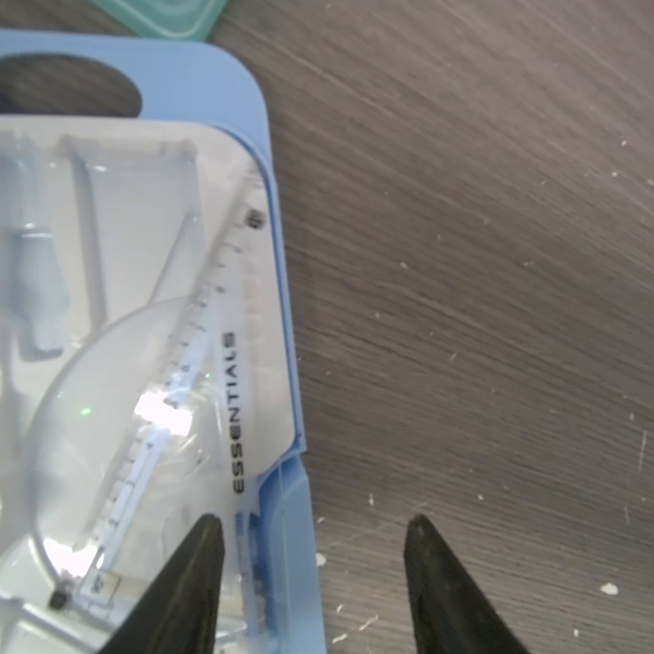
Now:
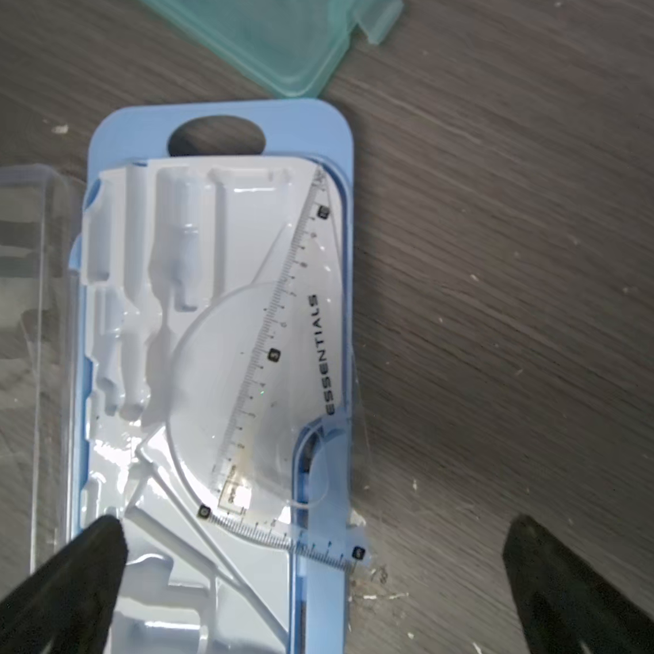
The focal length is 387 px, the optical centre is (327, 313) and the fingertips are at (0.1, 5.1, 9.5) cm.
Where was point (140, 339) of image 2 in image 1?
out of view
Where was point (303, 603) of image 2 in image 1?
out of view
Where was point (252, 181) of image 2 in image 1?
[132, 156]
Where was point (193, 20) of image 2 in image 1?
out of view
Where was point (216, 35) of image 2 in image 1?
out of view
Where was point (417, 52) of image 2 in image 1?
[319, 3]
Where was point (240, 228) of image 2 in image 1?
[121, 226]
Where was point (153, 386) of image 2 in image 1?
[4, 489]
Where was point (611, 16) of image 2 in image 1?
out of view
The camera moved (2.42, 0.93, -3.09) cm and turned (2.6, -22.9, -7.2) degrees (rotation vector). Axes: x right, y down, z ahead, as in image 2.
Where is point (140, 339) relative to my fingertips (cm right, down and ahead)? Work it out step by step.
Match in image 1: out of view, so can't triangulate
Depth by eye ≈ 14.1 cm
Right of the camera = (x - centre x) * depth / focal length = (140 - 327) * 14.1 / 387 = -6.8 cm
Down from the camera = (y - centre y) * depth / focal length = (339 - 313) * 14.1 / 387 = 0.9 cm
From the fingertips = (right, down, depth) - fingertips = (-6.8, 0.9, 14.1) - (0.1, 5.1, 9.5) = (-6.9, -4.2, 4.6) cm
Between the fingers? no
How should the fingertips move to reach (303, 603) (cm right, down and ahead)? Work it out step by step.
Match in image 1: out of view, so can't triangulate
Depth by eye ≈ 13.7 cm
Right of the camera ≈ -0.8 cm
Down from the camera ≈ 9.6 cm
From the fingertips = (right, down, depth) - fingertips = (-0.8, 9.6, 13.7) - (0.1, 5.1, 9.5) = (-0.9, 4.5, 4.2) cm
Between the fingers? no
